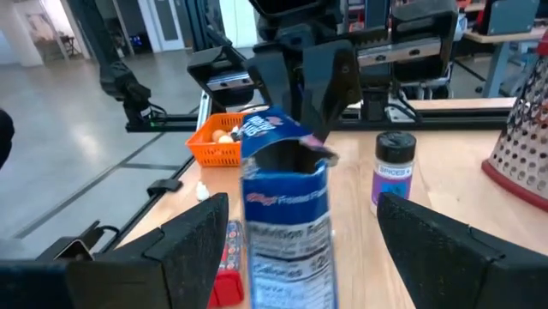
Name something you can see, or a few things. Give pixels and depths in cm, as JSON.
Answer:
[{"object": "box", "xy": [287, 232], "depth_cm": 9.8}]

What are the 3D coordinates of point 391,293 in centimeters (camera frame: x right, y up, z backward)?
(11.7, -13.9, -27.7)

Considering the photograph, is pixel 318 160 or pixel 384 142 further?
pixel 384 142

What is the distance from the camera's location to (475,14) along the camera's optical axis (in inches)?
71.88

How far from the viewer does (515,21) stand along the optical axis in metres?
1.611

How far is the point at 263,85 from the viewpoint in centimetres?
19.2

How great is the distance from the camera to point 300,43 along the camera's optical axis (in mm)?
188

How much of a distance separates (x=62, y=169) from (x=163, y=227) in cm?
305.0

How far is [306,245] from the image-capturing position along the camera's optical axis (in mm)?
98

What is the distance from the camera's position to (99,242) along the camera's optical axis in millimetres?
392

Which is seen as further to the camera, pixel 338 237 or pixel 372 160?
pixel 372 160

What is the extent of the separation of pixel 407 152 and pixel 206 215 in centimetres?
28.5

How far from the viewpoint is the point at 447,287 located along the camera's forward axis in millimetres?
69

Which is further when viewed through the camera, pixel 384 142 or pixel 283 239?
pixel 384 142

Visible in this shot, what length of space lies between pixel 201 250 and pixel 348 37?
0.531 feet

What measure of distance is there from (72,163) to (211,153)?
2698 millimetres

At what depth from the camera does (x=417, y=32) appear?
0.552 ft

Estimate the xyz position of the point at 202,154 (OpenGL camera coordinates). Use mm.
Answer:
(-139, 2, -523)
